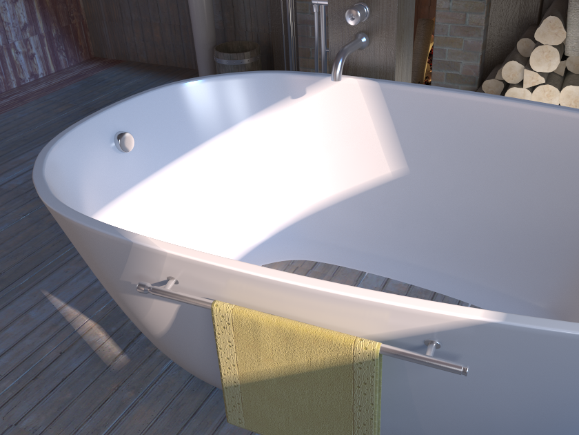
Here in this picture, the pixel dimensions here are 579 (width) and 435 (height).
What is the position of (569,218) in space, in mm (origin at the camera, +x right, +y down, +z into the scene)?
(884, 3, 1907)

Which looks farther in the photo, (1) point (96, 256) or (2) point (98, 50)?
(2) point (98, 50)

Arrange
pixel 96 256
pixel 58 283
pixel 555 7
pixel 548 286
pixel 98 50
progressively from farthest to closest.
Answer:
pixel 98 50
pixel 555 7
pixel 58 283
pixel 548 286
pixel 96 256

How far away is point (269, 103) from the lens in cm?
231

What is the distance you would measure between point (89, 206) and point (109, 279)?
40cm

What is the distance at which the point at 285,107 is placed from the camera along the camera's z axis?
2.31 meters

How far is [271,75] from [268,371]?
4.26ft

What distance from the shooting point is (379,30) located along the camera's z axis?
214 centimetres

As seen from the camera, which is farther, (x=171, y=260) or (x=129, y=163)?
(x=129, y=163)

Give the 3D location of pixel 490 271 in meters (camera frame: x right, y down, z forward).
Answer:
(0.69, 0.18, 2.09)

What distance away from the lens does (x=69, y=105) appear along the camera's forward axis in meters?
3.99

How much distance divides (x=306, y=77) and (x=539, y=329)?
1.45 m

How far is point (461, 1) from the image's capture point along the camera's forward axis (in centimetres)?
319

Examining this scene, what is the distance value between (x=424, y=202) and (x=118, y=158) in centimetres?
107

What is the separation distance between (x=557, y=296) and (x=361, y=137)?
86 cm

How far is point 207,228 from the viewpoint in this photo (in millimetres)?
2315

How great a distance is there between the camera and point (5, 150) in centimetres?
342

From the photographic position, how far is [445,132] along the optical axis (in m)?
2.07

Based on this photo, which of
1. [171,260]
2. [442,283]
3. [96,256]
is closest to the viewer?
[171,260]

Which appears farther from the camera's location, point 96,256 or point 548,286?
point 548,286

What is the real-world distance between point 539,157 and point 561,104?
119 cm

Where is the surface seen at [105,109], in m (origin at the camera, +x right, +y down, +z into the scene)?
(-0.61, -0.36, 2.04)

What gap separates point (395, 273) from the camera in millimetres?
2248
